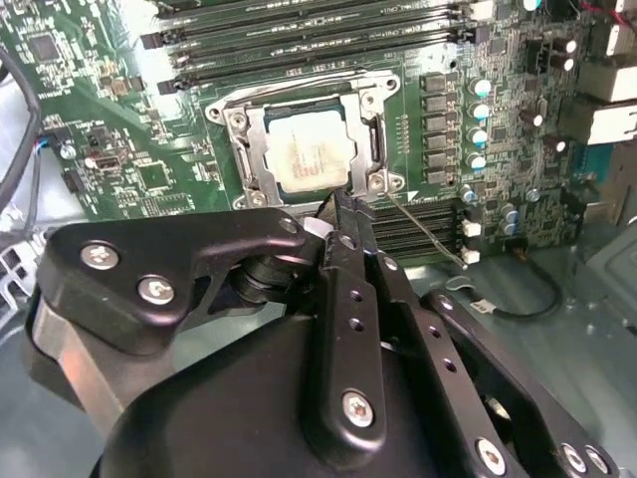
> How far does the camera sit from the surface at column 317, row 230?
Roughly 5.1 inches.
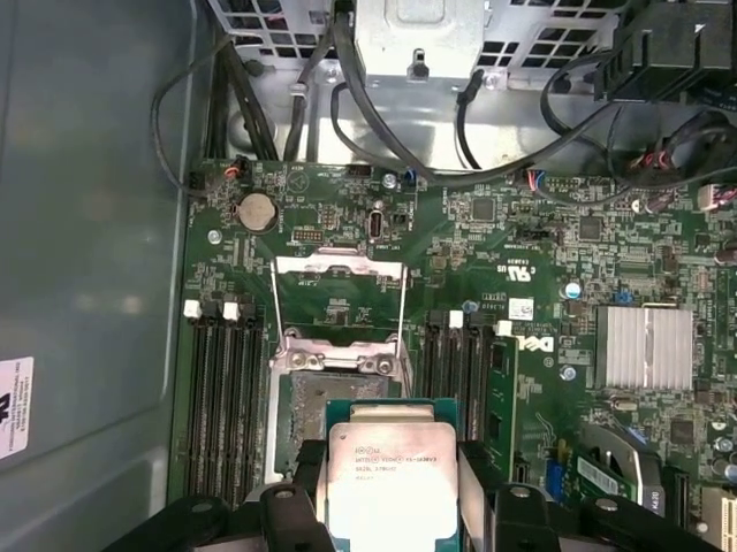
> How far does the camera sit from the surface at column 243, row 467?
Roughly 9.5 inches.
